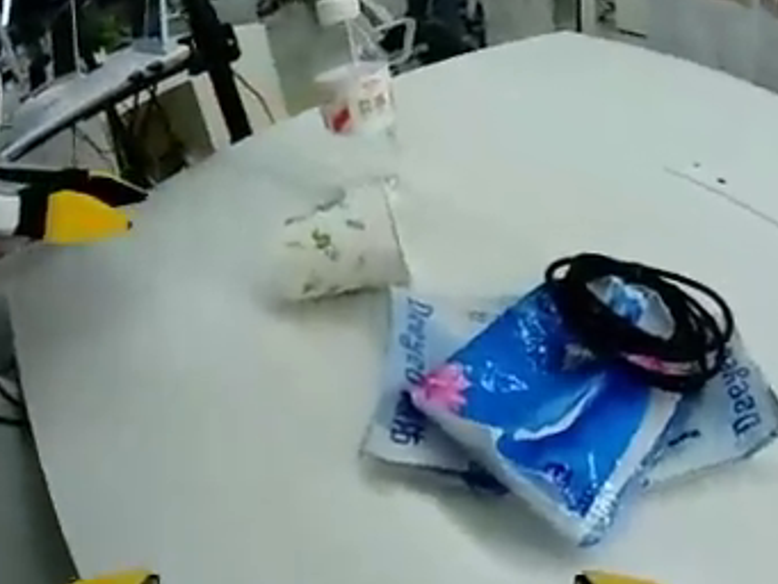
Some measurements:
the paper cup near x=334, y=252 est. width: 7 centimeters
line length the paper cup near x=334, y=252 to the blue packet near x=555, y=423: 16 centimeters
